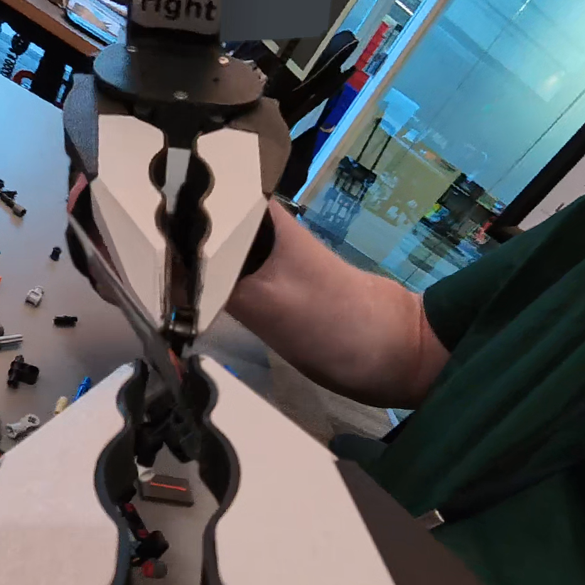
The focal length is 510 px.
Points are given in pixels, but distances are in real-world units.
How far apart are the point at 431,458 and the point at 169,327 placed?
240 millimetres

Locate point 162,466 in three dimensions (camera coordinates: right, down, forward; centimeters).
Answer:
(-7.1, 9.6, 26.2)

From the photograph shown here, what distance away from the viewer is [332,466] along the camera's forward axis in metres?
0.093

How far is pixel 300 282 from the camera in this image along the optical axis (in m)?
0.371

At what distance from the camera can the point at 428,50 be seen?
4733mm

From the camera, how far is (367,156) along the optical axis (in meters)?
4.945

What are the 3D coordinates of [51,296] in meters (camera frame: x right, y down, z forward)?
(-0.163, 0.001, 0.326)

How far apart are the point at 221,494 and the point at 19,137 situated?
525 millimetres

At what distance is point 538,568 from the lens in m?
0.257

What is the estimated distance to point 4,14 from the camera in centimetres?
152.8

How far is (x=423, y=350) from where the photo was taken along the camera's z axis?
16.75 inches

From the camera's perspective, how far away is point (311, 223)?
184.99 inches

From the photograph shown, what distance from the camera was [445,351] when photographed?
424 mm

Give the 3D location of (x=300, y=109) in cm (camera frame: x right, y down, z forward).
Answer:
(-0.8, -62.2, 208.9)
